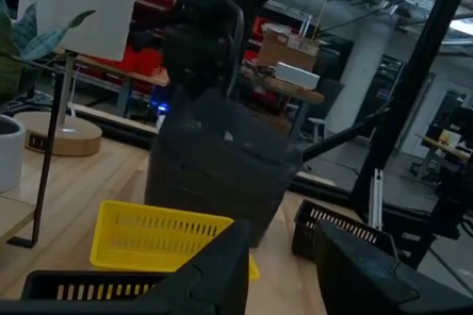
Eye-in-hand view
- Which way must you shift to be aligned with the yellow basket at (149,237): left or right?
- Left
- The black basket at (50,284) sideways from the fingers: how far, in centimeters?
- 16.2 centimeters left
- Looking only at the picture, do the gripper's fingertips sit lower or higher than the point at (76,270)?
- Higher
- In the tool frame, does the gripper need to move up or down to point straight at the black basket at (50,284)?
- Down
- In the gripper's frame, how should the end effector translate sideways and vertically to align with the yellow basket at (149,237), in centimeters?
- 13.2 centimeters left, 14.5 centimeters down
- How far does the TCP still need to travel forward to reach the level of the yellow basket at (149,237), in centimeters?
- Approximately 25.2 centimeters
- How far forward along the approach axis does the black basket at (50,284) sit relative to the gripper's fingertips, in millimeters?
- Approximately 114 millimeters
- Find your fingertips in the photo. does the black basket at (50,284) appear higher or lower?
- Lower
